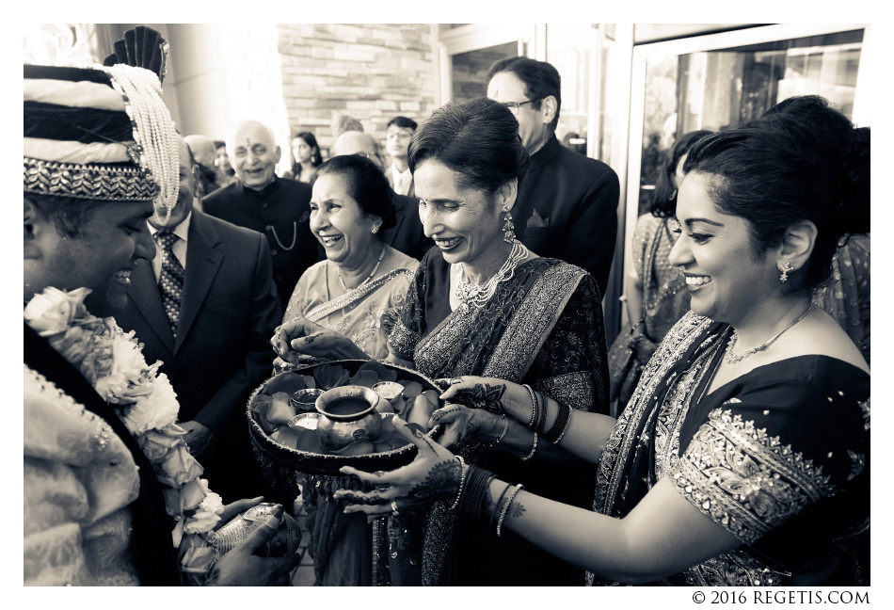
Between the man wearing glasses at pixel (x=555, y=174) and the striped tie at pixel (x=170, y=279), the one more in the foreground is the striped tie.
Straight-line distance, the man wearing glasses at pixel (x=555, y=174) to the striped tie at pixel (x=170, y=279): 110.2 cm.
